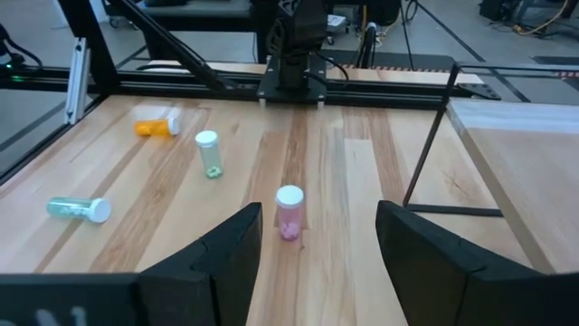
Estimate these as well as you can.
(1) Out of the small orange bottle at pixel (164, 127) and the pink medicine bottle at pixel (290, 194), which is closer in?
Solution: The pink medicine bottle
(2) Before the grasp: does the pink medicine bottle at pixel (290, 194) fit within a 0.05m grip aperture? Yes or no?
Solution: Yes
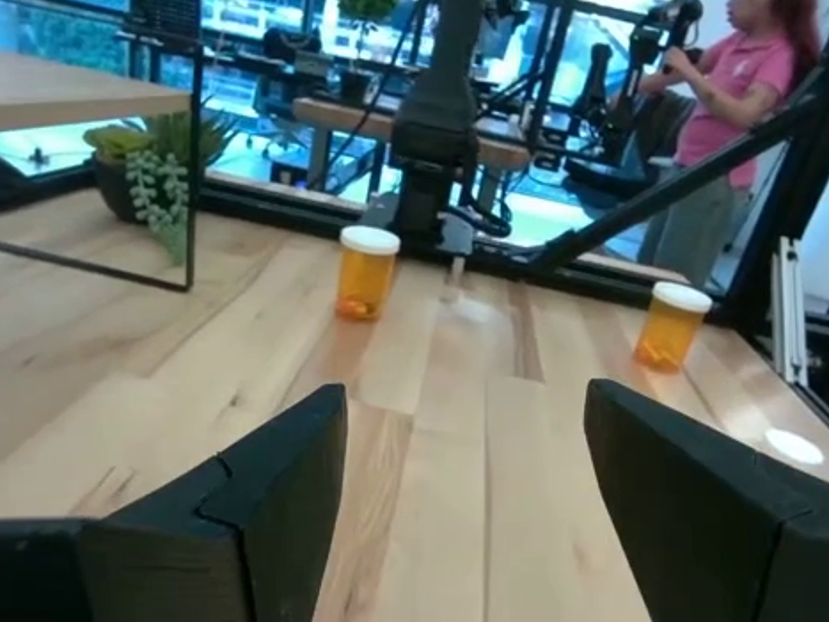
(3) Before the grasp: does the wide orange medicine bottle at pixel (368, 242) fit within a 0.02m grip aperture? Yes or no?
Solution: No
